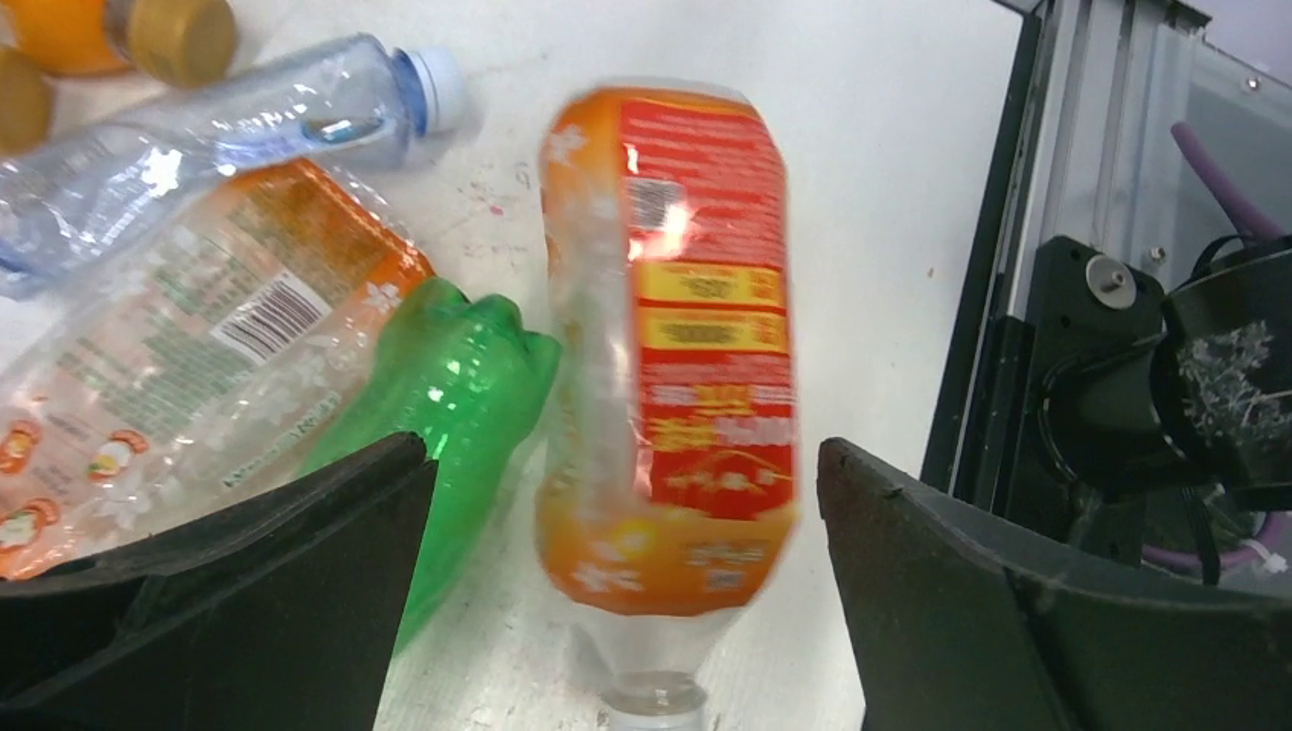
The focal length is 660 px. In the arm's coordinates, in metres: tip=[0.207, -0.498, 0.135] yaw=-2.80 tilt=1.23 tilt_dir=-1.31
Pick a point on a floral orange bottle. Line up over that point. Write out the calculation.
Floral orange bottle: at (666, 494)
Where the gripper would land: (613, 456)
Error right in the picture ≈ 0.013 m
Error up in the picture ≈ -0.008 m
Picture right, in the arm's axes = (cos(yaw), sin(yaw)) = (cos(-2.80), sin(-2.80)) = (-0.942, -0.335)
Picture up, in the arm's axes = (-sin(yaw), cos(yaw)) = (0.335, -0.942)
Move = error right × picture right + error up × picture up = 0.013 × (-0.942, -0.335) + (-0.008) × (0.335, -0.942) = (-0.015, 0.003) m
Goal = tip + move = (0.207, -0.498) + (-0.015, 0.003) = (0.192, -0.495) m
Distance to move = √((-0.015)² + 0.003²) = 0.015 m
Already lined up (within 0.02 m)? 0.015 < 0.02, so yes
